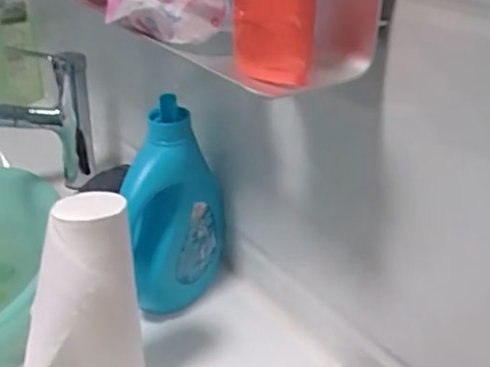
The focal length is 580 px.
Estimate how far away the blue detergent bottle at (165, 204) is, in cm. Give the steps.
Opposite edges: (161, 94), (194, 300)
Physical span ≈ 22.5 cm
Span in pixels = √((194 - 161)² + (300 - 94)²) = 209 px
Depth = focal length × physical span / span in pixels = 580 × 22.5 / 209 = 62.4 cm
